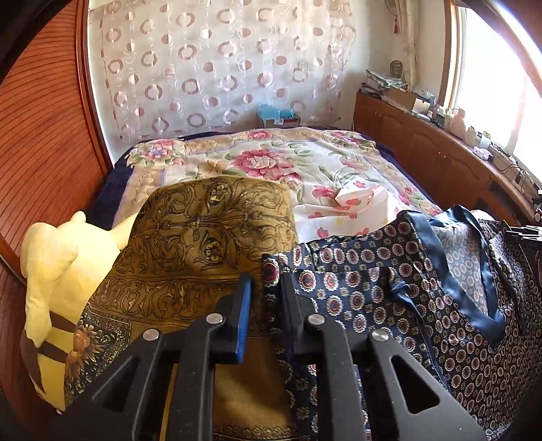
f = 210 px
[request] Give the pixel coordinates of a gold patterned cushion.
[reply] 203,231
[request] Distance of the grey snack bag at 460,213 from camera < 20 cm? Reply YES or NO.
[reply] not visible
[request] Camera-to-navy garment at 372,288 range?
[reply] 15 cm
